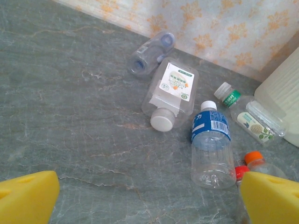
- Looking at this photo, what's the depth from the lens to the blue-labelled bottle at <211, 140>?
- Estimated at 11.2 inches.
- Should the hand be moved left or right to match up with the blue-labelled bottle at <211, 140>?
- Right!
